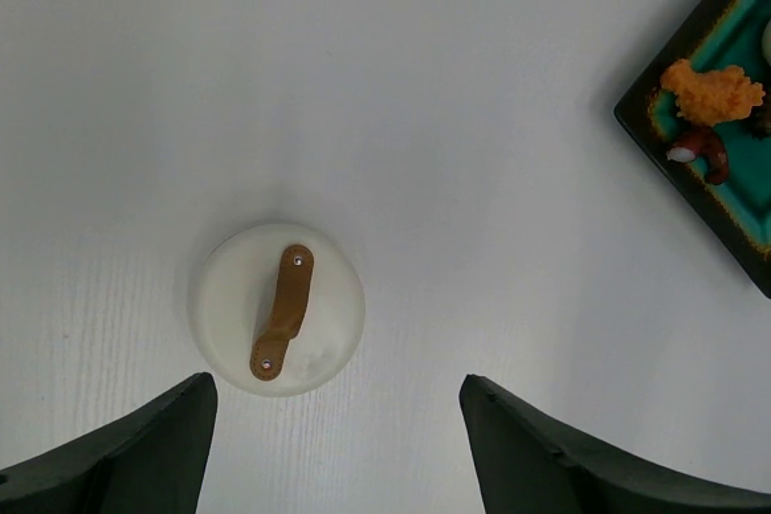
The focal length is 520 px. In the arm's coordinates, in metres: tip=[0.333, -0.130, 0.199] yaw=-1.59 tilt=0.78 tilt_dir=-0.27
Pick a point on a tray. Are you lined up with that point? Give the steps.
Tray: at (719, 36)
Spot straight below the gripper: (284, 329)
Error right in the picture ≈ 0.309 m
Error up in the picture ≈ 0.199 m
Picture right, in the arm's axes = (cos(yaw), sin(yaw)) = (cos(-1.59), sin(-1.59)) = (-0.019, -1.000)
Picture up, in the arm's axes = (-sin(yaw), cos(yaw)) = (1.000, -0.019)
Move = error right × picture right + error up × picture up = 0.309 × (-0.019, -1.000) + 0.199 × (1.000, -0.019) = (0.193, -0.313) m
Goal = tip + move = (0.333, -0.130) + (0.193, -0.313) = (0.526, -0.443) m
Length of the move = √(0.193² + (-0.313)²) = 0.368 m
Lined up (within 0.02 m)? 0.368 ≥ 0.02, so no
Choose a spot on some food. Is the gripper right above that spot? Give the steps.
Food: at (713, 98)
Spot straight below the gripper: (284, 329)
Error right in the picture ≈ 0.282 m
Error up in the picture ≈ 0.147 m
Picture right, in the arm's axes = (cos(yaw), sin(yaw)) = (cos(-1.59), sin(-1.59)) = (-0.019, -1.000)
Picture up, in the arm's axes = (-sin(yaw), cos(yaw)) = (1.000, -0.019)
Move = error right × picture right + error up × picture up = 0.282 × (-0.019, -1.000) + 0.147 × (1.000, -0.019) = (0.142, -0.285) m
Goal = tip + move = (0.333, -0.130) + (0.142, -0.285) = (0.475, -0.415) m
Length of the move = √(0.142² + (-0.285)²) = 0.318 m
Lined up (within 0.02 m)? 0.318 ≥ 0.02, so no
